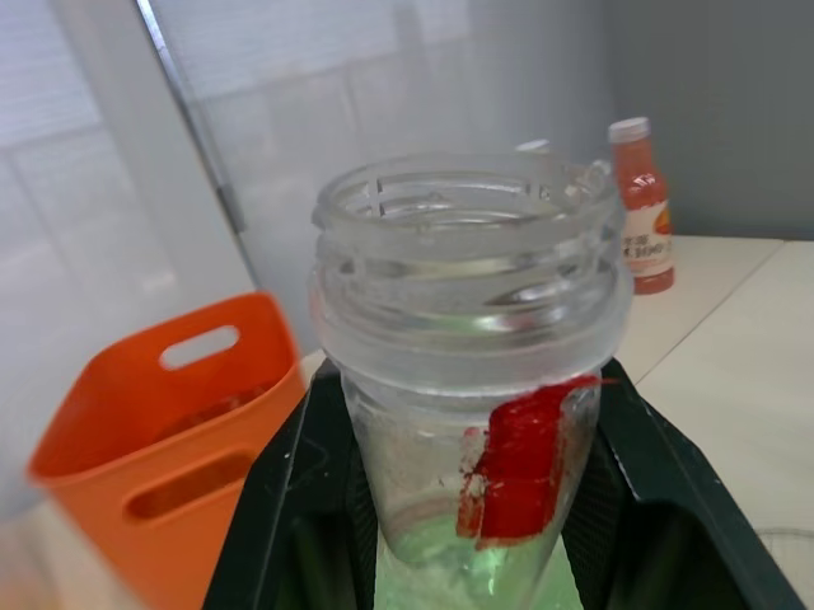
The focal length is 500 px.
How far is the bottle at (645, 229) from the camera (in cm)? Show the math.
Real size ≈ 19.9 cm
Opposite edges: (633, 118), (653, 292)
Apparent size = √((653 - 633)² + (292 - 118)²) = 175 px
Depth = focal length · real size / apparent size = 500 · 19.9 / 175 = 56.9 cm
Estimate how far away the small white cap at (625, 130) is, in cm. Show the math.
Real size ≈ 4.4 cm
Opposite edges: (608, 135), (649, 125)
Apparent size = √((649 - 608)² + (135 - 125)²) = 42 px
Depth = focal length · real size / apparent size = 500 · 4.4 / 42 = 52.4 cm
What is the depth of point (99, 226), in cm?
57.1
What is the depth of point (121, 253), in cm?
58.5
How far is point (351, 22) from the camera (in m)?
0.700
